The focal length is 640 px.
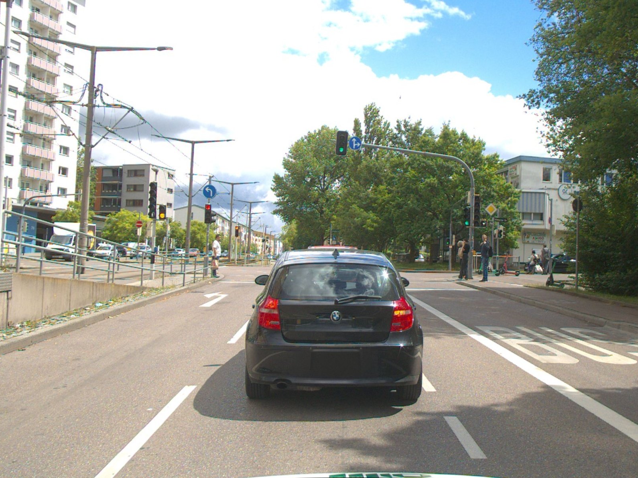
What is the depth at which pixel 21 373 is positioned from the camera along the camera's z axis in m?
7.53

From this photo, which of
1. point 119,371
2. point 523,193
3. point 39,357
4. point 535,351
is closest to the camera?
point 119,371

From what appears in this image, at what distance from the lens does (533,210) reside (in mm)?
61116

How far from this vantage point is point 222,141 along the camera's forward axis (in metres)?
53.0

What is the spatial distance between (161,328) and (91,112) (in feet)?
65.2

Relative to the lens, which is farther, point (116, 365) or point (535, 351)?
point (535, 351)

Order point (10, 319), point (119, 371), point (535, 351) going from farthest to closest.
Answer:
point (10, 319) > point (535, 351) > point (119, 371)

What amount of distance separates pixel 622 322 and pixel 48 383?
10.2m

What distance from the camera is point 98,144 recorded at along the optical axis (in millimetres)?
28633

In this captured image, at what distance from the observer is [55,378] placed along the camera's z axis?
7145 mm

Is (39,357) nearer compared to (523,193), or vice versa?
(39,357)

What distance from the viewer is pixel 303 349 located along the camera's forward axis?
552cm

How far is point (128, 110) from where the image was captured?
28905 mm

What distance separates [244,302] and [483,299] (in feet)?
22.5

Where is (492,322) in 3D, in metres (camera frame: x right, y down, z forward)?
(3.49, 1.61, 12.78)

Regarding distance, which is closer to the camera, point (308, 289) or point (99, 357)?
point (308, 289)

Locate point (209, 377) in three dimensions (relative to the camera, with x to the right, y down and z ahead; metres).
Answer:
(-1.23, 1.49, 7.34)

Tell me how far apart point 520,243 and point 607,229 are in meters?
44.4

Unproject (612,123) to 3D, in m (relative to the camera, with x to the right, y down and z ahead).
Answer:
(6.43, -2.42, 13.86)

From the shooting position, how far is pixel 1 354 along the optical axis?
849 centimetres

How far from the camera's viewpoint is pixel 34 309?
35.1 feet

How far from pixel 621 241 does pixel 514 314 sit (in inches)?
303

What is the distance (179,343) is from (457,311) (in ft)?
24.8
